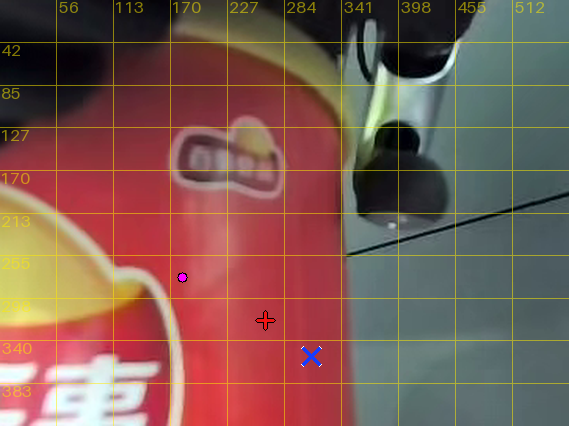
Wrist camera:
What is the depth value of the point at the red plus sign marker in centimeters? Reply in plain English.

Its depth is about 6.2cm.

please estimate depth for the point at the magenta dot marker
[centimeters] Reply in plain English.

Approximately 5.8cm.

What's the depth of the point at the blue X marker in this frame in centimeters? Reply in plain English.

Roughly 6.6cm.

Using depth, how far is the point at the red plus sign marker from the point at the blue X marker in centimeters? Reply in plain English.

My estimate is 1.0cm.

